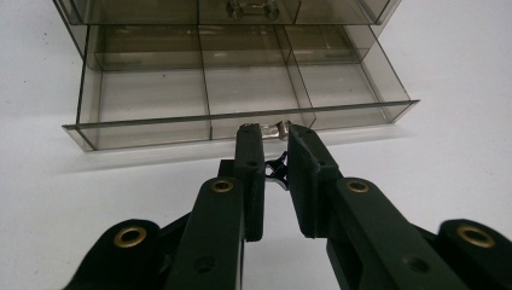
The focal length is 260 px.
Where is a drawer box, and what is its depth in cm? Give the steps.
Pixel: (181, 81)
Edges: (81, 88), (387, 63)
Apparent size = sqrt((387 - 81)**2 + (88 - 63)**2) = 307 px
True size ~ 22.1 cm
Depth = focal length * true size / apparent size = 260 * 22.1 / 307 = 18.7 cm
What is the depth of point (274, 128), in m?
0.175
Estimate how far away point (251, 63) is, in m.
0.220
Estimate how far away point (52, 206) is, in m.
0.145
